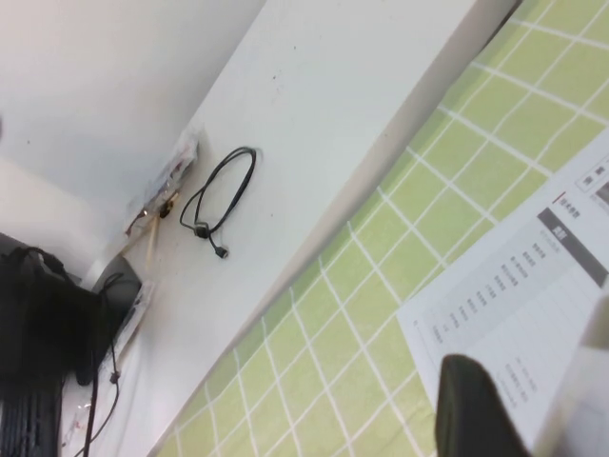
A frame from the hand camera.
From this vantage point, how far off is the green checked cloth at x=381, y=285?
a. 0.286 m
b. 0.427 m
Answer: b
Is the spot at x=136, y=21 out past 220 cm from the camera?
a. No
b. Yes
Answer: a
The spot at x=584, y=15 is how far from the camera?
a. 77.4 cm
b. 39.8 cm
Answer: b
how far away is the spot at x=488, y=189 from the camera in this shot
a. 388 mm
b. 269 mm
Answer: a
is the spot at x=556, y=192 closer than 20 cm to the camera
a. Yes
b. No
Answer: b
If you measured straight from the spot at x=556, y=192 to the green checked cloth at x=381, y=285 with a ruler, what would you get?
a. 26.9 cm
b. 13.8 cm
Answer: b
